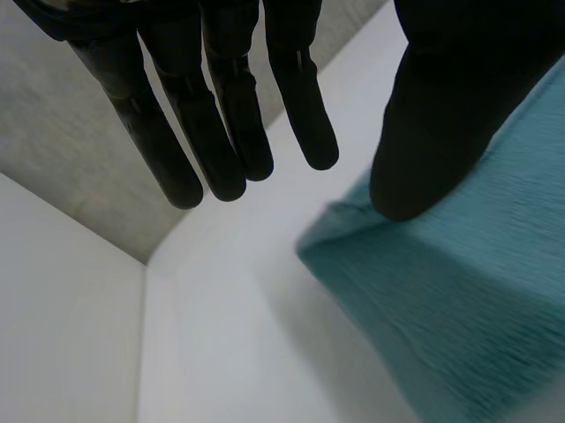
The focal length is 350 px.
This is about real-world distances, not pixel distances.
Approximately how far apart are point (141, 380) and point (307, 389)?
0.227m

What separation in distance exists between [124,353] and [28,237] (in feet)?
0.640

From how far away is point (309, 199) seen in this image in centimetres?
36.8

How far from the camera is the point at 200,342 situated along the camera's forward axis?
1.077ft

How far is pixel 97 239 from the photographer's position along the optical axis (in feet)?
1.803

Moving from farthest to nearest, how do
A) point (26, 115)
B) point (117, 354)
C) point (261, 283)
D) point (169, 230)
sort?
point (169, 230), point (26, 115), point (117, 354), point (261, 283)

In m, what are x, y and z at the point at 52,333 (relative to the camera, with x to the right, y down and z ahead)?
(-0.229, 0.119, 0.341)

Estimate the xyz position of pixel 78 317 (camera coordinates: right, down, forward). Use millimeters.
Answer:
(-229, 115, 383)

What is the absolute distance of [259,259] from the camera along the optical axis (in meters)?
0.353

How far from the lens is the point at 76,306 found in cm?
39.6

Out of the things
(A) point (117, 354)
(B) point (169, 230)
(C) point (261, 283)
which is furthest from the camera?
(B) point (169, 230)

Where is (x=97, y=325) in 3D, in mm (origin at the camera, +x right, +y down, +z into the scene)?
(-213, 128, 394)

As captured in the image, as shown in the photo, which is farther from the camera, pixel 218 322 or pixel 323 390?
pixel 218 322

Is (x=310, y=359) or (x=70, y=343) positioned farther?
(x=70, y=343)

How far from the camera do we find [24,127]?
1.629 feet

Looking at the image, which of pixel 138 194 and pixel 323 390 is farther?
pixel 138 194

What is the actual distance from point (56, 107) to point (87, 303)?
0.969ft

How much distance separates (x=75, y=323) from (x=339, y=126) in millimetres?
379

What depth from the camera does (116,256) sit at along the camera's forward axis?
1.805 ft

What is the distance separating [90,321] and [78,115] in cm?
30.8

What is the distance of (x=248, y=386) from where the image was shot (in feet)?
0.819

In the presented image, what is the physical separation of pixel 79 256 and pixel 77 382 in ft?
0.690

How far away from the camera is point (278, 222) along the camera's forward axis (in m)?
0.378
